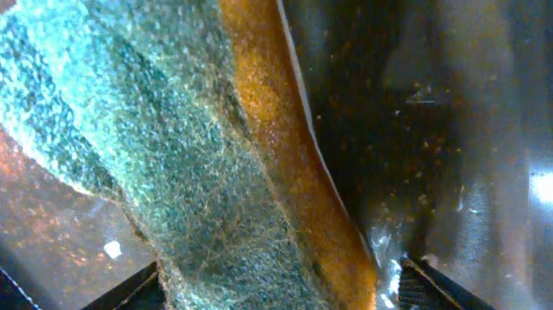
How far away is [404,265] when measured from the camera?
0.091m

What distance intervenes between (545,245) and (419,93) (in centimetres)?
5.6

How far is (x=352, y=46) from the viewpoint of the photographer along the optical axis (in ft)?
0.234

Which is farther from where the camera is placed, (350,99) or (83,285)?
(83,285)

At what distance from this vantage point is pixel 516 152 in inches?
2.95

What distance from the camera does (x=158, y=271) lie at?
82 mm

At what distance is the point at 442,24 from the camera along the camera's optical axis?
0.219 feet

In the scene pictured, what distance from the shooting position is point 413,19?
0.067 metres

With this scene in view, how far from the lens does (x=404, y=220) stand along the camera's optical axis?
0.087 meters

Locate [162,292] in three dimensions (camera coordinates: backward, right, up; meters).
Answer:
(-0.082, -0.029, -0.035)

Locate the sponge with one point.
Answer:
(173, 146)

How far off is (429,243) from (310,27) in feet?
0.218

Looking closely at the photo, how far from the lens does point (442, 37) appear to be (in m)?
0.068

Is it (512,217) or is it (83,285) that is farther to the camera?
(83,285)

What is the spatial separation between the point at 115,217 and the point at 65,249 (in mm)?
26

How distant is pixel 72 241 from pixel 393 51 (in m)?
0.114

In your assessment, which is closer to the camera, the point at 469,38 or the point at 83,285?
the point at 469,38

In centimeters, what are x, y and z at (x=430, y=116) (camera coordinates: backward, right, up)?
(-7.5, 3.7, 0.9)
